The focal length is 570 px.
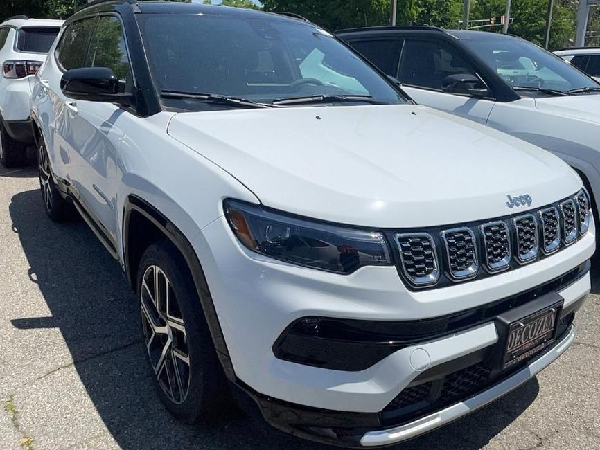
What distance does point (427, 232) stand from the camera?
6.14 ft

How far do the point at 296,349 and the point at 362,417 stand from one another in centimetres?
31

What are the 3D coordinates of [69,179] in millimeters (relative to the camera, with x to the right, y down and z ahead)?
(-1583, -312, 3930)

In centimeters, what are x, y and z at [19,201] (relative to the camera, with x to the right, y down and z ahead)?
(-293, -25, 597)

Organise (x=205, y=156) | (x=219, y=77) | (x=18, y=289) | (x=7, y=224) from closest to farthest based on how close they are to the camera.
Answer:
(x=205, y=156), (x=219, y=77), (x=18, y=289), (x=7, y=224)

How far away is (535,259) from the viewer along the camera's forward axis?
2176 mm

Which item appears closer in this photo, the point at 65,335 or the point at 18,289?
the point at 65,335

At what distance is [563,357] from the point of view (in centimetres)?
314

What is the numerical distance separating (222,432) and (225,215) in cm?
105

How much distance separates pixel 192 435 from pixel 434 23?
4870 cm

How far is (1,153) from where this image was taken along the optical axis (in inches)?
292

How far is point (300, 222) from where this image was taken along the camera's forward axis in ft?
6.05

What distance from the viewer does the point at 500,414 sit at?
2632 millimetres

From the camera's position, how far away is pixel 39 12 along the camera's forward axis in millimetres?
19450

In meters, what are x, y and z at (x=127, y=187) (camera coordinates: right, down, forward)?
(-0.78, -0.17, 2.60)

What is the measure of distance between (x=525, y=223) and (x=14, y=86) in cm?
646

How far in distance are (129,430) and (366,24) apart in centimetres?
3742

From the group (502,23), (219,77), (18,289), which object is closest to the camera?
(219,77)

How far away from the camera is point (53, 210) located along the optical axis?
508cm

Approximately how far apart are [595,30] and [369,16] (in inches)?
1065

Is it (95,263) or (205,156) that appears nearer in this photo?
(205,156)

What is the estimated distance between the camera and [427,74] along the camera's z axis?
5526mm

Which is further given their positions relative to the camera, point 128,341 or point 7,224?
point 7,224
